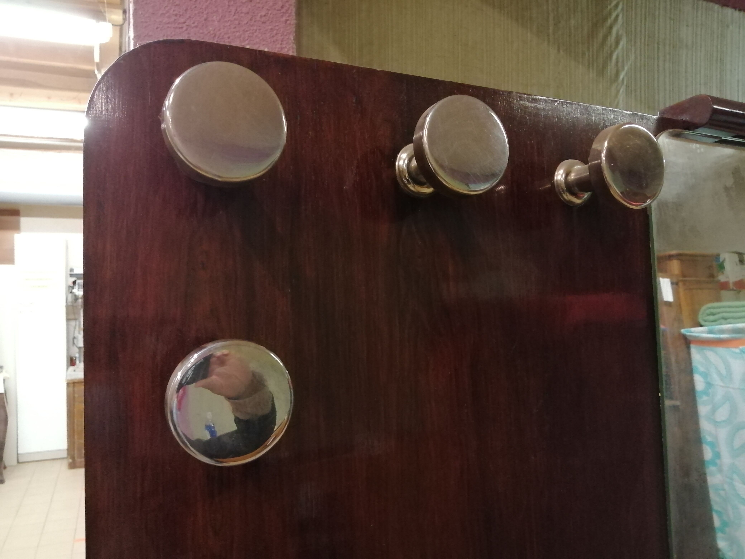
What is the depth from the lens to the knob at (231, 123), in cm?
31.4
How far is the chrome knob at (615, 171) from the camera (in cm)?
43.1
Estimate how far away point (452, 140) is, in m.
0.342
